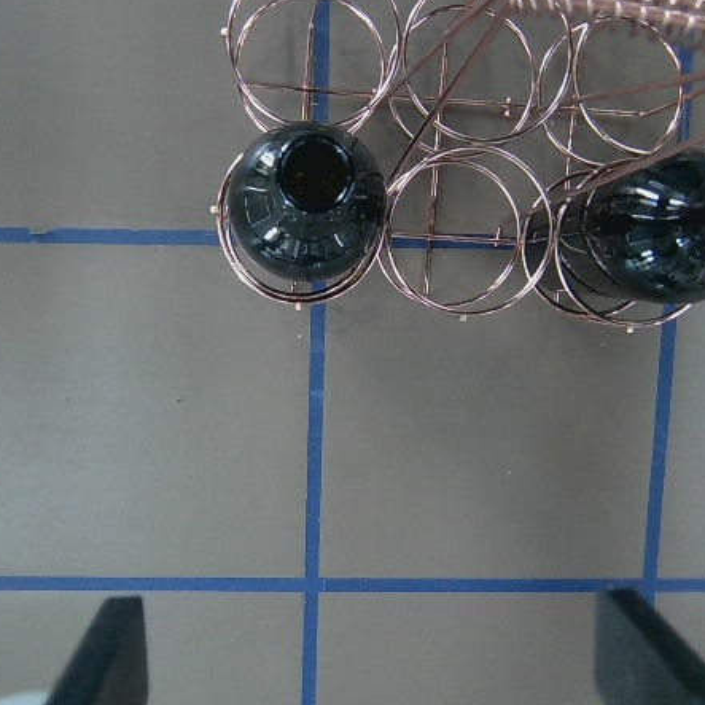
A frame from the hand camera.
In the gripper's frame, the bottle at pixel column 304, row 196 sits relative to its pointing line, up or down, at 9.6 cm up.
To line the gripper up with the bottle at pixel column 304, row 196, it needs to move 1.4 cm to the left.
